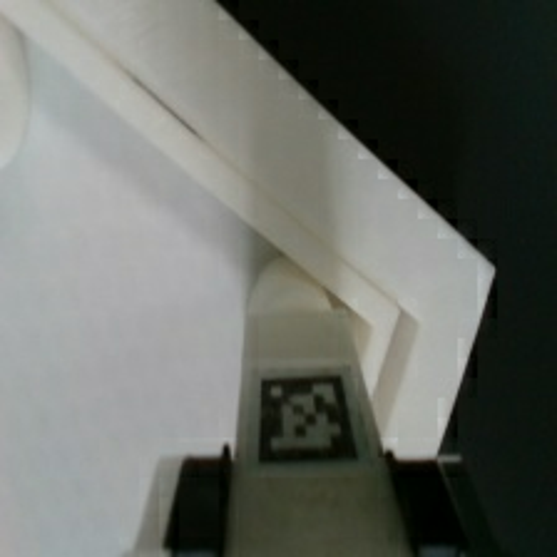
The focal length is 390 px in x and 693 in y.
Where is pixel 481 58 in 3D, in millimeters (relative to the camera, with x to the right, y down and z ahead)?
(76, -46, 150)

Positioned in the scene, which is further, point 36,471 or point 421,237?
point 36,471

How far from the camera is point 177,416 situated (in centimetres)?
15.6

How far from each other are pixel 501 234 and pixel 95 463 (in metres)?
0.171

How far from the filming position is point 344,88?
145 millimetres

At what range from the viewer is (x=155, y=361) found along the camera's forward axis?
5.97 inches

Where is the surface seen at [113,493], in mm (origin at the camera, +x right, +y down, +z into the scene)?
(-67, 49, 157)

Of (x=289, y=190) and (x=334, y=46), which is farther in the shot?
(x=334, y=46)

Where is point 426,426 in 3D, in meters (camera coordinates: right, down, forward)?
(0.052, 0.031, 0.141)

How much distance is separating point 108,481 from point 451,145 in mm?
154

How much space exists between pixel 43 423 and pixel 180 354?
2.09 inches

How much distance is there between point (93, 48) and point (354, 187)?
79mm

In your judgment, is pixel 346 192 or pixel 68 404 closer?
pixel 346 192

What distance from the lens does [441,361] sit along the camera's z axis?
138 mm

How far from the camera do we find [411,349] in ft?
0.447

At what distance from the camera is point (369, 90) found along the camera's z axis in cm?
14.7

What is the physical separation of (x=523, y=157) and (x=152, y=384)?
0.156m

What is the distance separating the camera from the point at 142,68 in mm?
112

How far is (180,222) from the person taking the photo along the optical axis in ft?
0.476

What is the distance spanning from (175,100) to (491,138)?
0.120 meters

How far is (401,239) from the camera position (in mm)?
129
